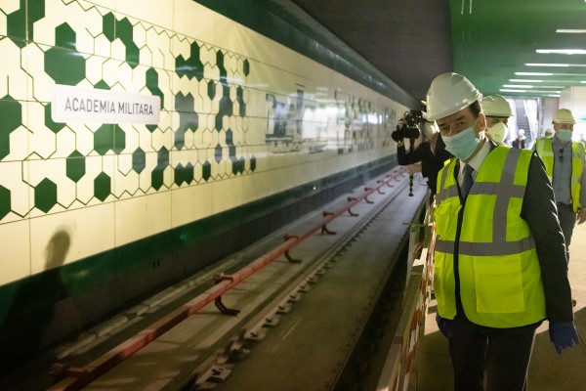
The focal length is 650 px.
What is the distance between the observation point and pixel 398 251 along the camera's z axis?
1026 centimetres

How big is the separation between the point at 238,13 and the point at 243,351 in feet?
16.9

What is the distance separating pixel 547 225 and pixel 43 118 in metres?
3.80

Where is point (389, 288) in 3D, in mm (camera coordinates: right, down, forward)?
(1220, 1183, 8219)

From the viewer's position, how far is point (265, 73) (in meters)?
10.2

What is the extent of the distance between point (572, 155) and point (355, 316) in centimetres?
267

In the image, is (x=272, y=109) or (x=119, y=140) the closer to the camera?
(x=119, y=140)

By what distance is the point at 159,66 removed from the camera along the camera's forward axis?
6664 millimetres

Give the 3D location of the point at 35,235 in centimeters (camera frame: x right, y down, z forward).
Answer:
(-195, 30, 490)

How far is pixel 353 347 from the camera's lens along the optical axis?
18.7 feet

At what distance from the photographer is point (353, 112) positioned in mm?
18469

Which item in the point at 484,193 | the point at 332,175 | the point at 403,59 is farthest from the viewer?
the point at 403,59

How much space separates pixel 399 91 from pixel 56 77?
2871 centimetres

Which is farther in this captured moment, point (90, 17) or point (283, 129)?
point (283, 129)

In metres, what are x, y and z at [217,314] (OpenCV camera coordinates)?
(-0.78, 1.22, 6.65)

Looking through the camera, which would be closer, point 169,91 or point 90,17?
point 90,17

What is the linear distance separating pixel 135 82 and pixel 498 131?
335 cm

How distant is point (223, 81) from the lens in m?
8.44

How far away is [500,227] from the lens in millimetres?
2613

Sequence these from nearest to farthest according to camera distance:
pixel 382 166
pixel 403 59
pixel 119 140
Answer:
1. pixel 119 140
2. pixel 403 59
3. pixel 382 166

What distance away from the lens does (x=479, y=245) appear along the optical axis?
104 inches

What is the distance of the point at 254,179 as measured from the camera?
9891 mm

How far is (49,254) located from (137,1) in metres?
2.59
